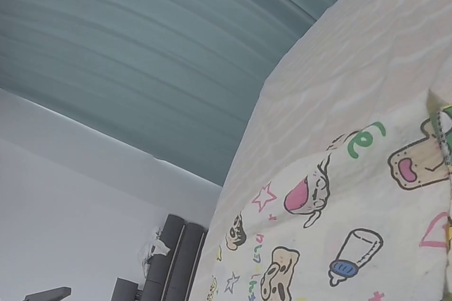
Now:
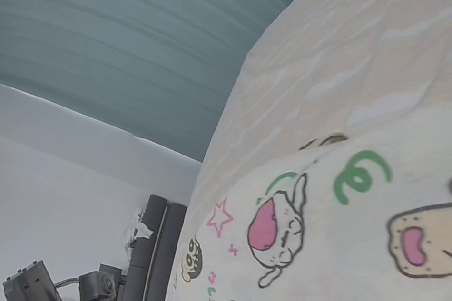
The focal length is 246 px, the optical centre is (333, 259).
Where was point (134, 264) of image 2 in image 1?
[151, 279]
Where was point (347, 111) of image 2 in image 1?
[365, 118]
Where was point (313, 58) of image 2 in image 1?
[333, 82]
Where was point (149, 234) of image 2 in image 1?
[166, 251]
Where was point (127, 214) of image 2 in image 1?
[144, 231]
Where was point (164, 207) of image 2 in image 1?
[181, 226]
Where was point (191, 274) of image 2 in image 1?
[236, 242]
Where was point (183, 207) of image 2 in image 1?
[200, 226]
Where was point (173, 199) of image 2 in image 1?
[190, 219]
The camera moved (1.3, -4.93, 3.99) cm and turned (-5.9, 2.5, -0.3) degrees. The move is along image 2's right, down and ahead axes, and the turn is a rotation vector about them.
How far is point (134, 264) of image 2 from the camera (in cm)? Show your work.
In image 1: (151, 279)
Lens distortion: too large to triangulate
Depth by eye ~ 152.3 cm
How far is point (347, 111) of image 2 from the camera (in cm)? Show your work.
In image 1: (365, 118)
Lens distortion: too large to triangulate
Depth by eye ~ 16.5 cm
